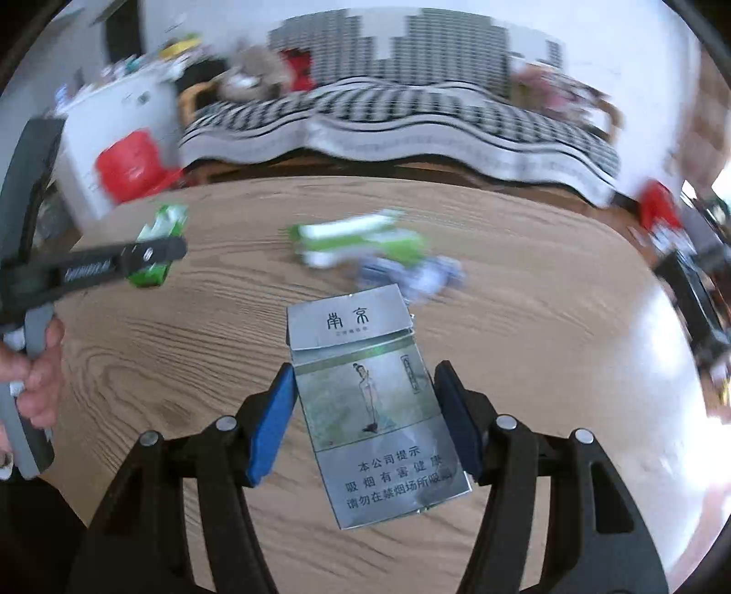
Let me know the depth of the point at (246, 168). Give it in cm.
87.4 centimeters

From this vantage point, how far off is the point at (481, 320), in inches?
8.7 inches

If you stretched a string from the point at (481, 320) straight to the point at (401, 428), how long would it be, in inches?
5.9 inches

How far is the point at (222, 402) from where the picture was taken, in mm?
180 millimeters

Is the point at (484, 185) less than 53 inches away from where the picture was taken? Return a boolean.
true

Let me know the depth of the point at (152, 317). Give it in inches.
9.2 inches

